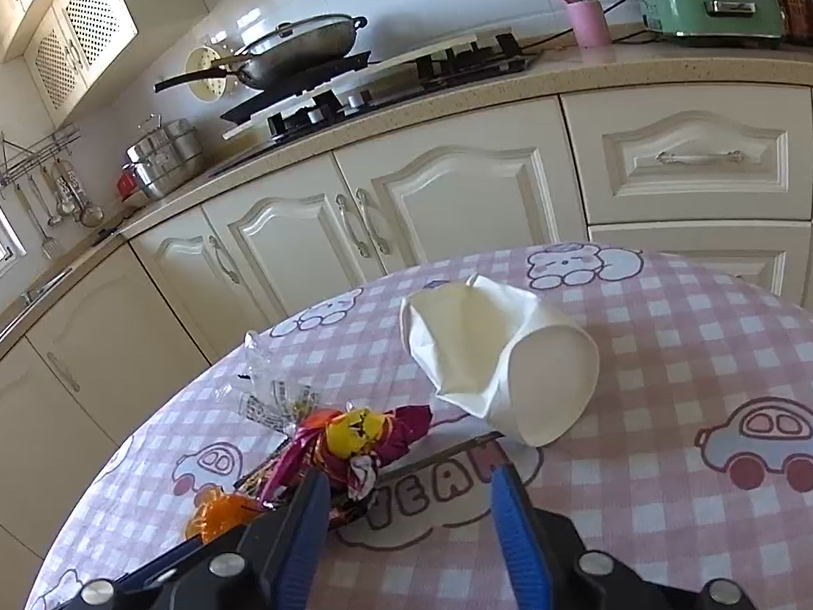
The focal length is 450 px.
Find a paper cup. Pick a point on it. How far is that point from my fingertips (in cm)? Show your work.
Where the fingertips would meet: at (411, 490), depth ≈ 12.9 cm
Paper cup: at (506, 359), depth ≈ 16.6 cm
Ahead = object depth - fingertip depth = 16.6 - 12.9 = 3.7 cm
Right of the fingertips ≈ 3.6 cm
Down from the fingertips ≈ -3.9 cm
Total distance = sqrt(ahead^2 + right^2 + down^2) = sqrt(3.7^2 + 3.6^2 + (-3.9)^2) = 6.5 cm
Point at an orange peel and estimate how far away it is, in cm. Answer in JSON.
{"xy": [221, 513], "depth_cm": 17.4}
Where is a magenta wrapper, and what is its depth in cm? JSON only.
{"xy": [375, 436], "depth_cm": 17.9}
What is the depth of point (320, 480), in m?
0.12
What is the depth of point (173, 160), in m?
1.30
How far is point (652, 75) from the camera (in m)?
0.46
